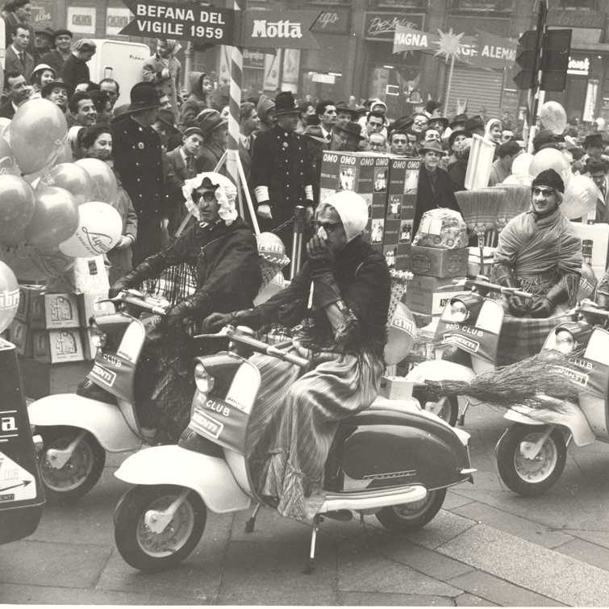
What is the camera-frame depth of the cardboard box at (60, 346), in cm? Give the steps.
Edge pixels: (29, 347), (83, 345)
Actual size parallel to the image plane ~ 31.3 cm
Size in the image = sqrt((83 - 29)**2 + (347 - 345)**2) = 54 px
Focal length ~ 970 px
Distance = focal length * actual size / size in the image = 970 * 31.3 / 54 = 562.2 cm
